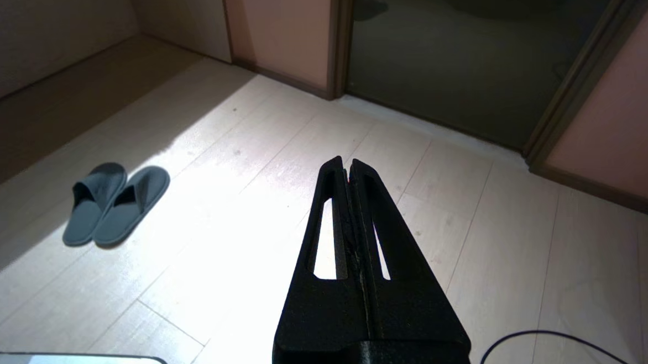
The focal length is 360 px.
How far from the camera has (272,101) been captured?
130.3 cm

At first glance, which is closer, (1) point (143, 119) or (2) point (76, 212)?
(2) point (76, 212)

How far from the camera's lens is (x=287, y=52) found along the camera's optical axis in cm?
128.9

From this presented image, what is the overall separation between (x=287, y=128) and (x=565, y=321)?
0.919m

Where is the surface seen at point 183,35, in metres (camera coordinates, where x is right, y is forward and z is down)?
(-0.582, 1.474, -0.610)

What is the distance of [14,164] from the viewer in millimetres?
1043

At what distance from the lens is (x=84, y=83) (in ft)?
4.347

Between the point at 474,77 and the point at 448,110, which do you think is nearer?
the point at 474,77

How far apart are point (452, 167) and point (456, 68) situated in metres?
0.300

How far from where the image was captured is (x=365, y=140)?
3.900 ft

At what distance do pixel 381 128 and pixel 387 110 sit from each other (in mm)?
108

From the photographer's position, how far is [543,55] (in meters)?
0.948

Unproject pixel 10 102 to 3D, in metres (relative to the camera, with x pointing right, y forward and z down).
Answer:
(-1.096, 1.228, -0.278)

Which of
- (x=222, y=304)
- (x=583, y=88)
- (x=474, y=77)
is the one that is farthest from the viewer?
(x=474, y=77)

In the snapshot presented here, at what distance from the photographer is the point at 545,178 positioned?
1.096 m

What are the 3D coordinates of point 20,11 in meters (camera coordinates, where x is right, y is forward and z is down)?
(-1.025, 1.189, -0.574)

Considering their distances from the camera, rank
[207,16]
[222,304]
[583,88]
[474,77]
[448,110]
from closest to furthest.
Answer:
[222,304]
[583,88]
[474,77]
[448,110]
[207,16]

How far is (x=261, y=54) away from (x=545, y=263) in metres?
1.145

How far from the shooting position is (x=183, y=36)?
1.483 m

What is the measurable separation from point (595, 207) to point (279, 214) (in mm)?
900

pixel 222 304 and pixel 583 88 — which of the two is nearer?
pixel 222 304

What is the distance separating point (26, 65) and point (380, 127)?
1.285m

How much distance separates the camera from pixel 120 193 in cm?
96.5
